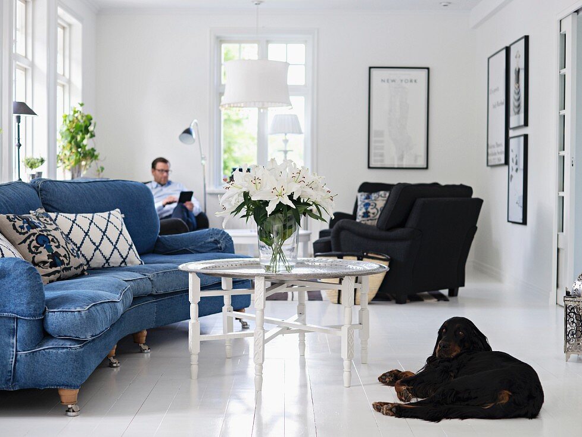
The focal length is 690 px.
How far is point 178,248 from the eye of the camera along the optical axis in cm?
452

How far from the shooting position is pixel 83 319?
2.60 m

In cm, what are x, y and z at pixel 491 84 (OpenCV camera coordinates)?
(205, -137, 706)

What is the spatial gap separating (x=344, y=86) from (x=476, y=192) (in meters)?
1.89

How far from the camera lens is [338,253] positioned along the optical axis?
5.19 metres

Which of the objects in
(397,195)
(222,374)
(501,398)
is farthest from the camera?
(397,195)

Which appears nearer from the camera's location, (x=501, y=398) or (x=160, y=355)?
(x=501, y=398)

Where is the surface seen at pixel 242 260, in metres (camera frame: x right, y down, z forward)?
(-0.24, 0.21, 3.43)

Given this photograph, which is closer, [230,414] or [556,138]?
[230,414]

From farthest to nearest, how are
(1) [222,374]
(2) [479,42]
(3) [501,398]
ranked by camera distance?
1. (2) [479,42]
2. (1) [222,374]
3. (3) [501,398]

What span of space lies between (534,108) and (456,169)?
2.00m

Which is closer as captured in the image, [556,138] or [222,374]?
[222,374]

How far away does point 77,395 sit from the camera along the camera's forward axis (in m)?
2.68

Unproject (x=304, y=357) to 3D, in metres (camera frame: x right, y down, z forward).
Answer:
(0.07, 0.71, 3.50)

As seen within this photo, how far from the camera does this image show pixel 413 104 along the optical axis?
7676mm

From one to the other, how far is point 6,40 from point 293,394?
3.83m

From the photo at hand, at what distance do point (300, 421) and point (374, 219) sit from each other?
3.90 meters

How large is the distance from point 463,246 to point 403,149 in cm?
242

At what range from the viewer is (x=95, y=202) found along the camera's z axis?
417cm

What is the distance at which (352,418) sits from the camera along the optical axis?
259 centimetres

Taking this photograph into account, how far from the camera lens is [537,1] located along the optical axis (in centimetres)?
573

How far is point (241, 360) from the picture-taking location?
137 inches

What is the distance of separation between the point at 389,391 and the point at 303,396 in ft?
1.24
